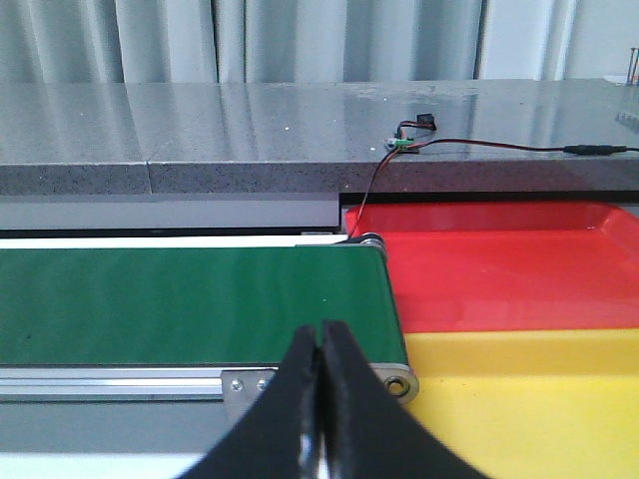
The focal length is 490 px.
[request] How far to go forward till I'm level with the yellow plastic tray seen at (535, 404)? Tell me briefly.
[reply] Roughly 18.3 cm ahead of the tips.
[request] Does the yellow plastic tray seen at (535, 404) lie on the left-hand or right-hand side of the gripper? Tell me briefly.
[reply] Right, judging by the image.
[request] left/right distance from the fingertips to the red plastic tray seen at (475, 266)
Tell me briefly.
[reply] 16.3 cm to the right or so.
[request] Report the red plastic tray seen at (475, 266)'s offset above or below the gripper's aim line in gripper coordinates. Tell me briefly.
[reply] Move the gripper 15.1 cm down.
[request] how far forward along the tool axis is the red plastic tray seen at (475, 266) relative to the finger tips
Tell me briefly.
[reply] The red plastic tray seen at (475, 266) is 37.8 cm ahead.
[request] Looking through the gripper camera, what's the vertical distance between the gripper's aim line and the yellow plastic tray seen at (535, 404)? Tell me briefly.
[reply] The yellow plastic tray seen at (535, 404) is 16.5 cm down.
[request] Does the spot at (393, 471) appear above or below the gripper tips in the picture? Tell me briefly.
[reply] In the picture, the spot at (393, 471) is below the gripper tips.
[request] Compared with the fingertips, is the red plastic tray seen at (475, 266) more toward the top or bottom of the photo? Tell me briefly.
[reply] The red plastic tray seen at (475, 266) is closer to the top edge than the fingertips.
